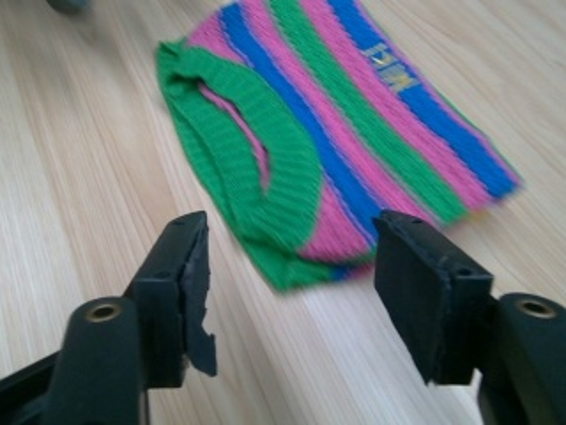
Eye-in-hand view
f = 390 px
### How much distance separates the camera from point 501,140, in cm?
About 23.3 cm.

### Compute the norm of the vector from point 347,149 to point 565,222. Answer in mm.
123 mm

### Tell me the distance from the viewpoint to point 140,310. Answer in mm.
About 68 mm.

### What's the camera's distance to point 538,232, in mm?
The camera is 204 mm from point 538,232.

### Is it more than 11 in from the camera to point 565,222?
No.

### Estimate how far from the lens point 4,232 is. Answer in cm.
Around 14.9 cm.

